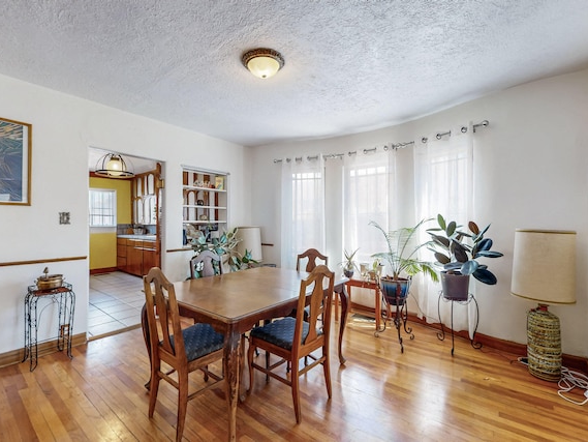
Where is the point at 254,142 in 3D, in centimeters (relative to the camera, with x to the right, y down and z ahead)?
(-64, -129, 466)

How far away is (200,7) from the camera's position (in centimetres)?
167

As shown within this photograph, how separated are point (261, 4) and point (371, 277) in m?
2.95

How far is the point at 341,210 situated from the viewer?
13.6 feet

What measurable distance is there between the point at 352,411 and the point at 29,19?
10.7ft

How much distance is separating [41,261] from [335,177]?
11.6ft

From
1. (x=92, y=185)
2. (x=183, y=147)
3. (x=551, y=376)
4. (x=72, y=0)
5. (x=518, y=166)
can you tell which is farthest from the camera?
(x=92, y=185)

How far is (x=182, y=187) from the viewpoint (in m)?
3.97

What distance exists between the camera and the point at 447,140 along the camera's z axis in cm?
311

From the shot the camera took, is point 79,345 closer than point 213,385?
No

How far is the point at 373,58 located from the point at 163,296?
7.37ft

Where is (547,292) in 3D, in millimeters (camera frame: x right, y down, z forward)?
(1922, 541, 2165)

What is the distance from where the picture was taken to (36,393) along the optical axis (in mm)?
2070

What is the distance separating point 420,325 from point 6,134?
463 centimetres

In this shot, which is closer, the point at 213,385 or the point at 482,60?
the point at 213,385

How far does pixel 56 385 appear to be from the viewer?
218 centimetres

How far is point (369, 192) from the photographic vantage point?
3.85m

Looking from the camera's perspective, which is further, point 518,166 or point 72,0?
point 518,166

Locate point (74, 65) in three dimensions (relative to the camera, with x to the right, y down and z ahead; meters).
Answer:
(-1.78, -1.26, 2.30)

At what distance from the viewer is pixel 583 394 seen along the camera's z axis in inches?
81.3

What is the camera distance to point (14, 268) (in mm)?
2544

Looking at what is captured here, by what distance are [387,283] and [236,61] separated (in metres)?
2.55

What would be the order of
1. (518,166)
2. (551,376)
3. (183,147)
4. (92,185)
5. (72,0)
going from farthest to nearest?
(92,185)
(183,147)
(518,166)
(551,376)
(72,0)
